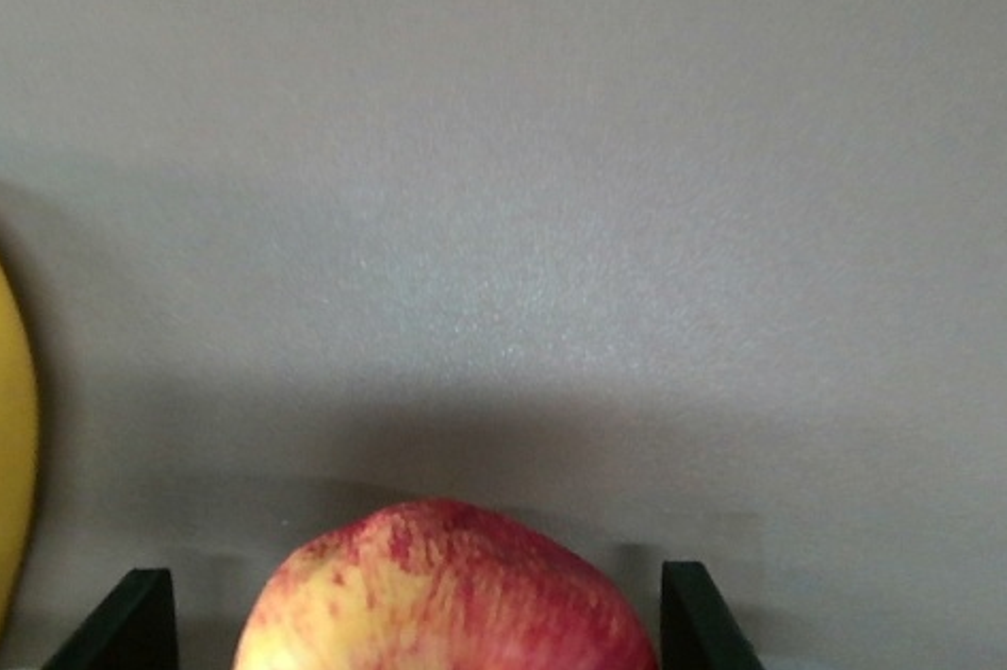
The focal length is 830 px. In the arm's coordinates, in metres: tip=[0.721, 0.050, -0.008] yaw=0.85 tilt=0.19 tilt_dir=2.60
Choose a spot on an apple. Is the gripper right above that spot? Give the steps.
Apple: at (450, 658)
Where the gripper would land: (423, 584)
Gap right in the picture ~ 0.009 m
Gap up in the picture ~ 0.004 m
Picture right, in the arm's axes = (cos(yaw), sin(yaw)) = (cos(0.85), sin(0.85)) = (0.660, 0.751)
Picture up, in the arm's axes = (-sin(yaw), cos(yaw)) = (-0.751, 0.660)
Move = gap right * picture right + gap up * picture up = 0.009 * (0.660, 0.751) + 0.004 * (-0.751, 0.660) = (0.003, 0.009) m
Target = tip + move = (0.721, 0.050) + (0.003, 0.009) = (0.724, 0.059) m
Distance to move = sqrt(0.003**2 + 0.009**2) = 0.009 m
Lined up (within 0.02 m)? 0.009 < 0.02, so yes
